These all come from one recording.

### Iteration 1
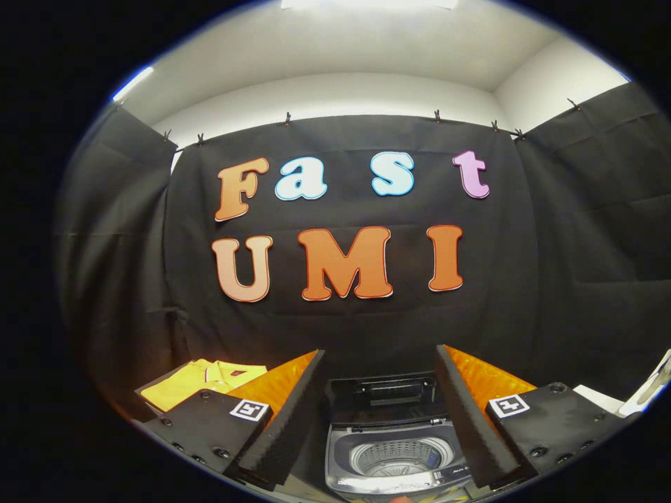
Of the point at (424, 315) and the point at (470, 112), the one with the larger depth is the point at (470, 112).
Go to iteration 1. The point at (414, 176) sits ninety-eight centimetres from the camera.

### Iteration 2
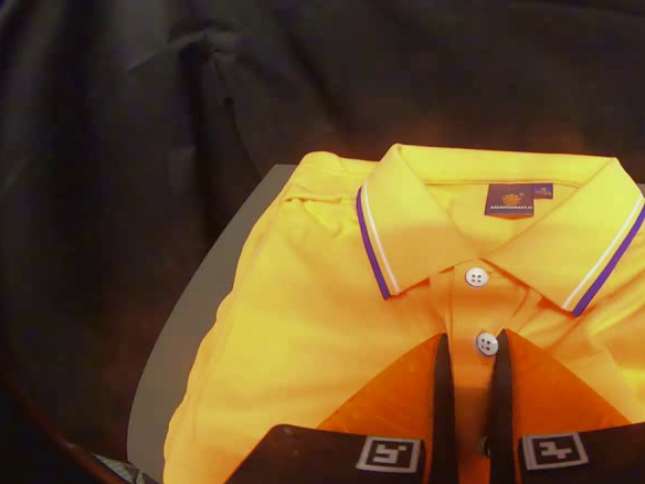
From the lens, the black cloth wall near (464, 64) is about fifty-five centimetres away.
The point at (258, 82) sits seventy-five centimetres from the camera.

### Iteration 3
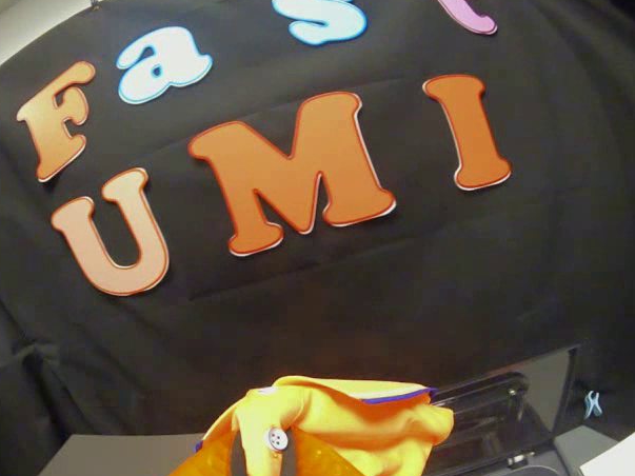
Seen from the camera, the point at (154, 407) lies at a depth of eighty-eight centimetres.

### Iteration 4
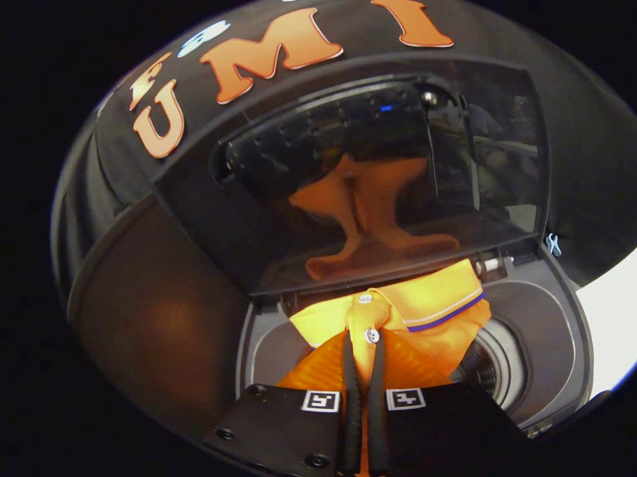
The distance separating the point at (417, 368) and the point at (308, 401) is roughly six centimetres.

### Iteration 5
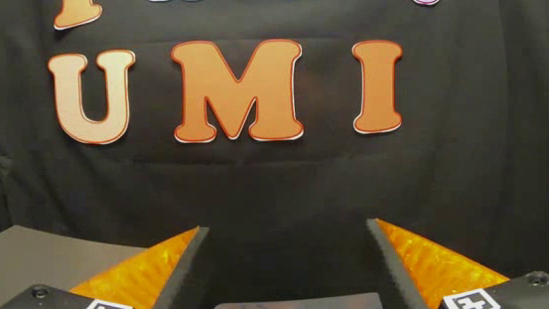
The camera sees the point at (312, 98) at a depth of ninety-four centimetres.
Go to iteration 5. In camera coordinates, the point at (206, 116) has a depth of ninety-three centimetres.
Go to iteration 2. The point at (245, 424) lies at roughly fifteen centimetres from the camera.
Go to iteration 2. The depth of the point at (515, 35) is forty-six centimetres.
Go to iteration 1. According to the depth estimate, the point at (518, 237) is eighty-seven centimetres from the camera.
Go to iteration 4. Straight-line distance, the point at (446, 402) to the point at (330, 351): seven centimetres.
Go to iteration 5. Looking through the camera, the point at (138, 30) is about eighty-eight centimetres away.
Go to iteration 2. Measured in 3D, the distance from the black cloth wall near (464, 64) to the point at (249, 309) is sixty-one centimetres.
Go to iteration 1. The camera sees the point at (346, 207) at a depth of ninety-nine centimetres.
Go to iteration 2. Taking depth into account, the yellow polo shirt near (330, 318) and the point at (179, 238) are seventy-one centimetres apart.
